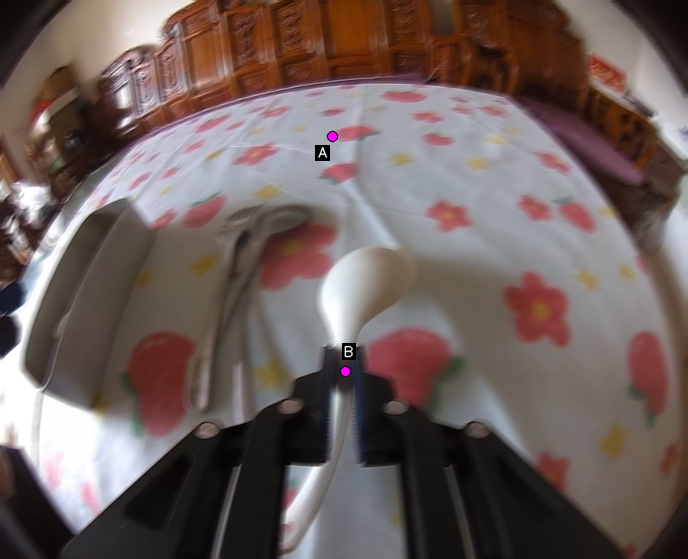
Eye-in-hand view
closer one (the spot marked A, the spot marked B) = the spot marked B
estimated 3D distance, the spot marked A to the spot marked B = 281 mm
